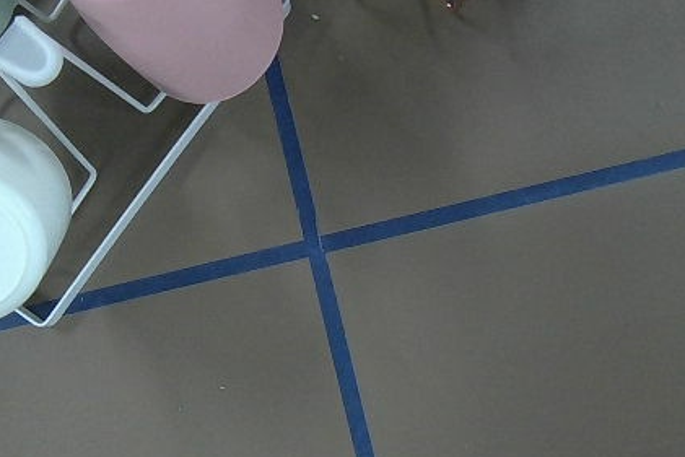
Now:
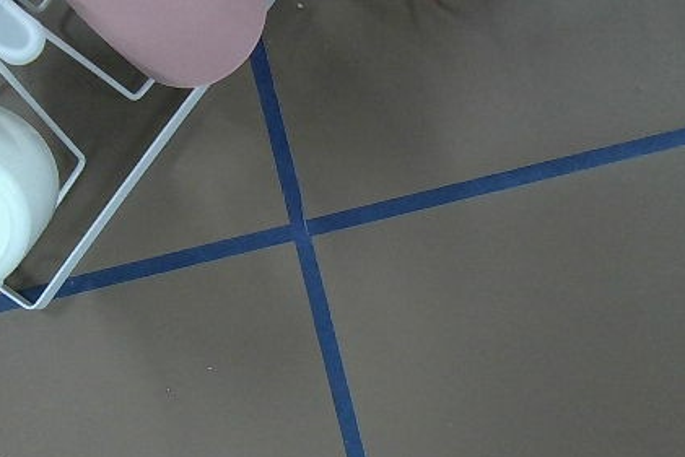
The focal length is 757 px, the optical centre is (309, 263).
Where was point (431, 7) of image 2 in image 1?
[449, 19]
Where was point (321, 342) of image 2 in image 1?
[335, 360]
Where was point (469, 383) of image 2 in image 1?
[485, 402]
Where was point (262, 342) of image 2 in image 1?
[276, 360]
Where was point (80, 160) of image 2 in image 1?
[91, 173]
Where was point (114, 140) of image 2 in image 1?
[126, 153]
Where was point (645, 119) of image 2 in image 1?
[665, 135]
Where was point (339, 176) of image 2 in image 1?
[354, 191]
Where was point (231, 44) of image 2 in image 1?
[249, 61]
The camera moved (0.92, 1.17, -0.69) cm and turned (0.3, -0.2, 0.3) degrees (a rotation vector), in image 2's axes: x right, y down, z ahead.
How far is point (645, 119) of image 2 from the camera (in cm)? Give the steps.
Match in image 1: (665, 135)
Lens distortion: small
Corrected for the turn = (665, 135) rotated by (-0.3, 0.2, -0.3) degrees = (667, 137)
Parallax in x = 667 − 645 = 22 px
Pixels from centre = 667 − 309 = 358 px
Depth = (focal length × move right − pixels from centre × move ahead) / parallax = (757 × 0.92 − 358 × (-0.69)) / 22 = (696.44 − (-247.02)) / 22 = 943.46 / 22 = 42.9 cm
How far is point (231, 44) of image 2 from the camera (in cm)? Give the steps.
Match in image 1: (249, 61)
Lens distortion: small
Corrected for the turn = (249, 61) rotated by (-0.3, 0.2, -0.3) degrees = (251, 66)
Parallax in y = 66 − 44 = 22 px
Pixels from centre = 66 − 263 = -197 px
Depth = (focal length × move down − pixels from centre × move ahead) / parallax = (757 × 1.17 − (-197) × (-0.69)) / 22 = (885.69 − 135.93) / 22 = 749.76 / 22 = 34.1 cm
